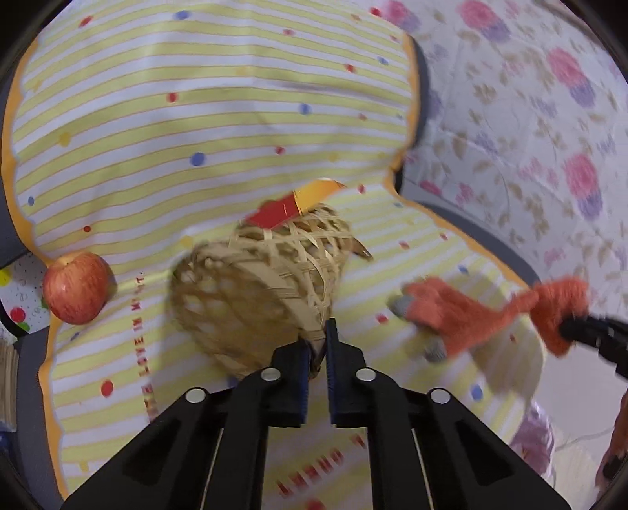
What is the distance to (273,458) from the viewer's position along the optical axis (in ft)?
0.343

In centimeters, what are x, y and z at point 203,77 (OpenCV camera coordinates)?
(-10.2, -17.3, 15.1)

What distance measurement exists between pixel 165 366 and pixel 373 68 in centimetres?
42.2

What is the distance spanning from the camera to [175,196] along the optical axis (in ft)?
0.673

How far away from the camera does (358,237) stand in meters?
0.302

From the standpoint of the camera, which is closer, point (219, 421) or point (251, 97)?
point (219, 421)

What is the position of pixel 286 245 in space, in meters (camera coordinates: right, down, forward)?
(-0.016, -0.011, 0.125)

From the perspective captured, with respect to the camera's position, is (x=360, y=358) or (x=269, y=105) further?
(x=269, y=105)

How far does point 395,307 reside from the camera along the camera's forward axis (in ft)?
0.702

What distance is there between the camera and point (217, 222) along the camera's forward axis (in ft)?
0.861

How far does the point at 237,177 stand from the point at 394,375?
241 millimetres

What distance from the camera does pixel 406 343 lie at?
0.183 metres

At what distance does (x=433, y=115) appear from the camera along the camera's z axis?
49.0 cm

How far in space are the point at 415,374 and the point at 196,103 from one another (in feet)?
0.963

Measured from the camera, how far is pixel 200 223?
0.248 meters

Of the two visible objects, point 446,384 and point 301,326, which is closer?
point 301,326

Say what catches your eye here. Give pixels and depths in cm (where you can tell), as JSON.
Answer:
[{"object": "red apple", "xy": [77, 287]}, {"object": "red-and-yellow wrapper", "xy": [298, 202], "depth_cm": 15.1}, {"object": "woven bamboo basket", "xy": [259, 290]}]

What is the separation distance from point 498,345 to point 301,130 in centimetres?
32.4
